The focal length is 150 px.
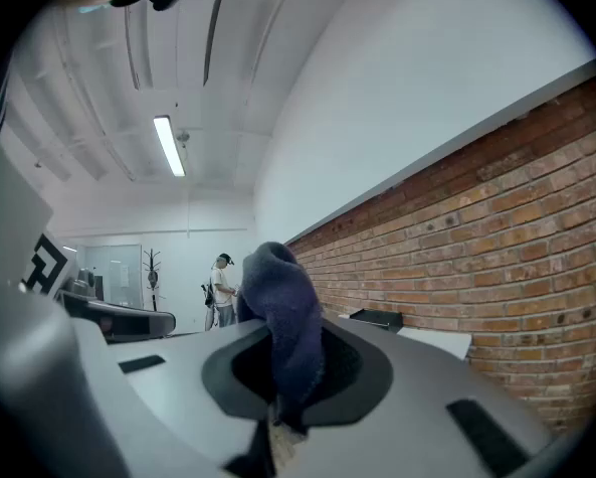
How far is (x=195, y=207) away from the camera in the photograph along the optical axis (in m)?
3.062

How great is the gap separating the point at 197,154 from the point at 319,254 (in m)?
2.757

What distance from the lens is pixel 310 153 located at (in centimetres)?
109.6

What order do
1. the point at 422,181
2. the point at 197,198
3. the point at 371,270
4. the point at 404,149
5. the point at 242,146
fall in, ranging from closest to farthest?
the point at 404,149
the point at 422,181
the point at 371,270
the point at 242,146
the point at 197,198

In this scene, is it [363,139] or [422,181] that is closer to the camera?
[422,181]

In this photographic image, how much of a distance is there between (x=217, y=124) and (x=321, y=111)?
1717 millimetres

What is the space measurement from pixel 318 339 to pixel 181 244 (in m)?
3.657

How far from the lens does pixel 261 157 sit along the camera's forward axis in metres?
2.612

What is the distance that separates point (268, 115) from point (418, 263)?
239.0 cm

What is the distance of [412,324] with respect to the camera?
55.9 cm

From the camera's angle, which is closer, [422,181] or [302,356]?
[302,356]

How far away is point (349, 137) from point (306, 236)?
100.1cm

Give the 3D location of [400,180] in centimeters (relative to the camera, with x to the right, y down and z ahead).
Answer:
(45.5, -26.1, 57.4)

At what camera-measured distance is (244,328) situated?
0.263ft

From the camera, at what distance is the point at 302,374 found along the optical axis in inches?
2.90

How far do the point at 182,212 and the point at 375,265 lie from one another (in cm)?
375.9

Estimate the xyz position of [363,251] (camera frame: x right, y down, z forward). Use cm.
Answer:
(39.2, 7.3, 86.7)

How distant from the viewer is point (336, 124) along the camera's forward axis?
790 millimetres

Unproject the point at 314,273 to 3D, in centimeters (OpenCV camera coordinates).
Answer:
(15.2, 32.6, 142.1)

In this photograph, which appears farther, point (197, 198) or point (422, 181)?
point (197, 198)

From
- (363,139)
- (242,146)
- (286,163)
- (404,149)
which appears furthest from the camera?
(242,146)

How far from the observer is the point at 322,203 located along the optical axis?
995 mm

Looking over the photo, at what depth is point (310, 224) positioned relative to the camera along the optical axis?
115.8cm
